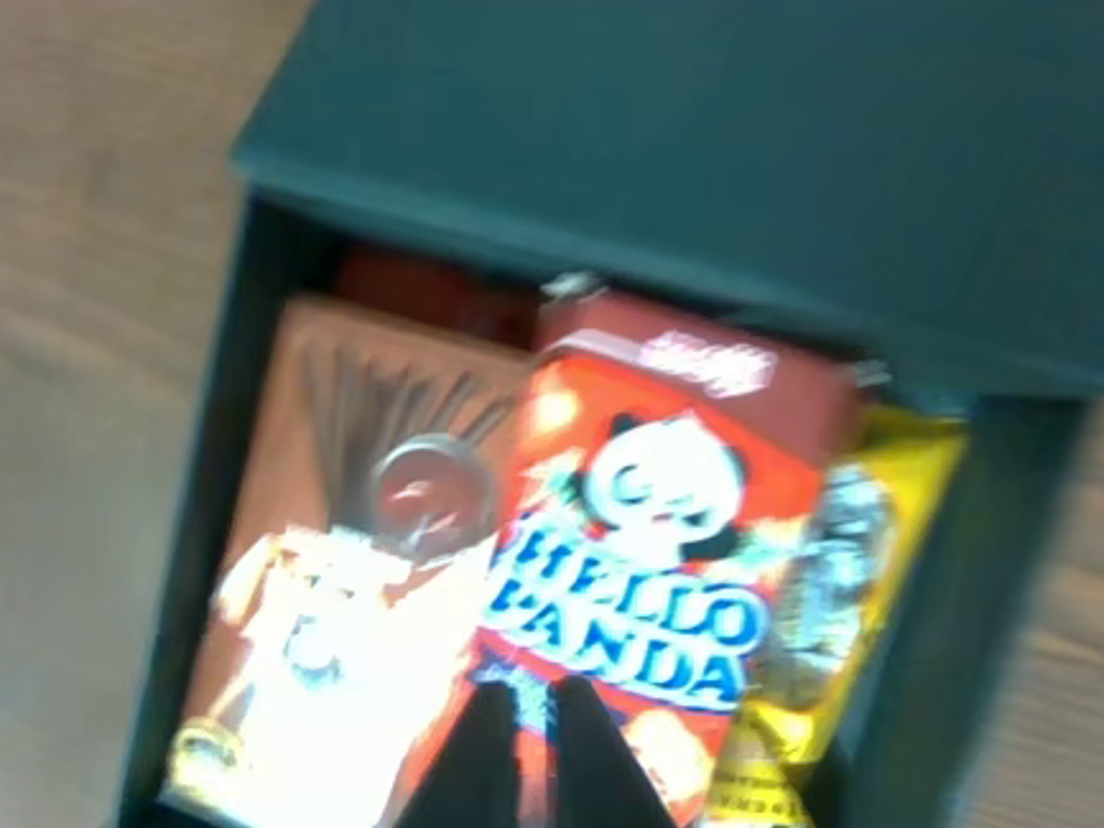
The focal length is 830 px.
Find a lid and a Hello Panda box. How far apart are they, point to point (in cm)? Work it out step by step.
Lid: pixel (840, 156), depth ≈ 18.6 cm
Hello Panda box: pixel (687, 426), depth ≈ 17.8 cm
Gap across the image ≈ 7.1 cm
Depth gap = 18.6 - 17.8 = 0.8 cm
Straight-line distance = √(gap across the image² + depth gap²) = √(7.1² + 0.8²) = 7.1 cm
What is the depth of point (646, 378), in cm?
18.0
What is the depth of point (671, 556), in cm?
17.8
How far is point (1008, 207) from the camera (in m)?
0.179
